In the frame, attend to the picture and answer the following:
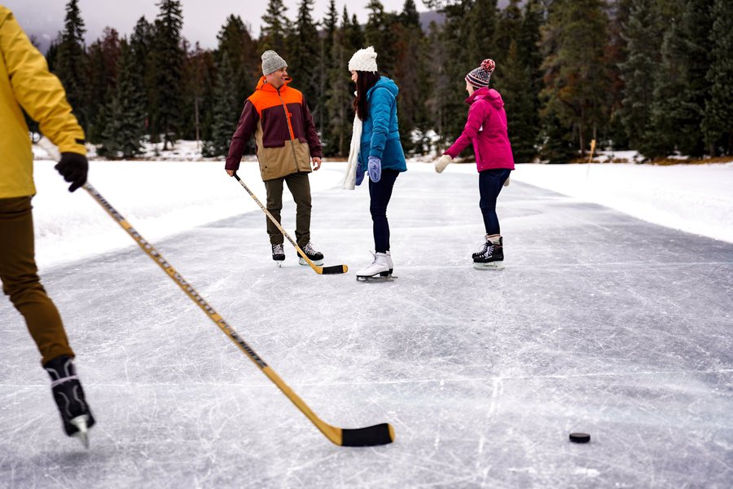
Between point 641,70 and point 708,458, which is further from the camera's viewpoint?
point 641,70

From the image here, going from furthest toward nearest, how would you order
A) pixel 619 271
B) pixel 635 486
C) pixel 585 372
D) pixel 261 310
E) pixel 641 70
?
pixel 641 70
pixel 619 271
pixel 261 310
pixel 585 372
pixel 635 486

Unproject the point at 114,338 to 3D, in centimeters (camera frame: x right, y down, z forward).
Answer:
(-165, 62, 421)

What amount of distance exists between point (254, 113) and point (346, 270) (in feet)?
6.11

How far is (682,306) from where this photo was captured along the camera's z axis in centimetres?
498

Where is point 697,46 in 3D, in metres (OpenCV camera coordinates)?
(18.80, -11.21, 36.56)

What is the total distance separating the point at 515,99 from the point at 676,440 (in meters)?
56.4

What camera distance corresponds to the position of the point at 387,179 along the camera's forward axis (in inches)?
234

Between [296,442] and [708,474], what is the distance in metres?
1.60

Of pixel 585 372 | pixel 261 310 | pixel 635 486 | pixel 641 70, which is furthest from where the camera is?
pixel 641 70

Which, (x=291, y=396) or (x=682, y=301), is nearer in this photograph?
(x=291, y=396)

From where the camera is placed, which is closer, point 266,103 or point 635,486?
point 635,486

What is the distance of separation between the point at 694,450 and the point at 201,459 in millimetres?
1975

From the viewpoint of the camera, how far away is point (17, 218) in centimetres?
263

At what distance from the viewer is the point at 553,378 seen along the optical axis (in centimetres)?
344

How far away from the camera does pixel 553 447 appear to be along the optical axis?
8.63 feet

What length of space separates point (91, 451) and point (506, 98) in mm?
57138

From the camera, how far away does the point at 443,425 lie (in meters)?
2.85

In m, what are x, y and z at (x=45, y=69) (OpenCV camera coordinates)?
(-1.31, -0.71, 2.62)

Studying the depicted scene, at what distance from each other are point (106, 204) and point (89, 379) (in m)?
1.07

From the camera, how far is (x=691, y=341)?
4078 millimetres

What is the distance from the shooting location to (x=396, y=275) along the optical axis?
6.30m

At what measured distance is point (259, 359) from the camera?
2842 millimetres
